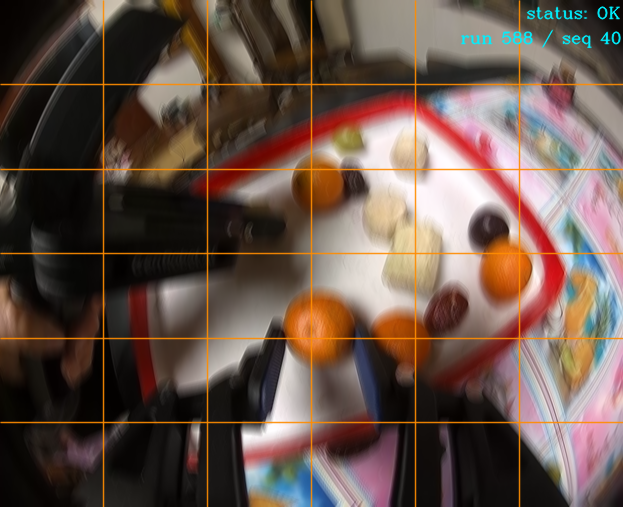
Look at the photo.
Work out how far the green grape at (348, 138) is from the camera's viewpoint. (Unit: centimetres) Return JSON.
{"value_cm": 17.6}
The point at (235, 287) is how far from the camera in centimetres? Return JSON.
{"value_cm": 16.6}
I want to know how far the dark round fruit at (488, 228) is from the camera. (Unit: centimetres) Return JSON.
{"value_cm": 12.0}
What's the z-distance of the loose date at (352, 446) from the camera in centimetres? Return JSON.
{"value_cm": 10.1}
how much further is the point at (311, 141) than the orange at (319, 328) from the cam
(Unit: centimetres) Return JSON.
{"value_cm": 7.8}
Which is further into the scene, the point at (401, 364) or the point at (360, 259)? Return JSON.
{"value": "point at (360, 259)"}
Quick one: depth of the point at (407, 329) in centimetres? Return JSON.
{"value_cm": 10.8}
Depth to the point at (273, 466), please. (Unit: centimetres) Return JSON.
{"value_cm": 11.8}
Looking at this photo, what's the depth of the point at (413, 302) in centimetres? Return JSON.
{"value_cm": 13.7}
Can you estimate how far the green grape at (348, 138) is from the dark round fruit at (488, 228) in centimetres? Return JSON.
{"value_cm": 12.7}
